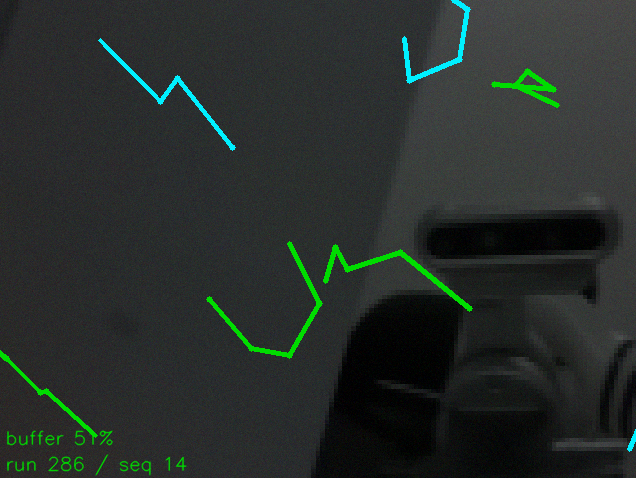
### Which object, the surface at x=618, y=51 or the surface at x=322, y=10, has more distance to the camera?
the surface at x=618, y=51

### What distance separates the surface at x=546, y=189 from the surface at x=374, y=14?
1.707 m

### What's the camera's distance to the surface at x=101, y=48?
0.954 m

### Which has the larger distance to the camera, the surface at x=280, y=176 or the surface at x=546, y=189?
the surface at x=546, y=189

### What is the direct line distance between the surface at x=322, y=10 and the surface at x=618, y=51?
1.874 m

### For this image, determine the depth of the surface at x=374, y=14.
0.952 m

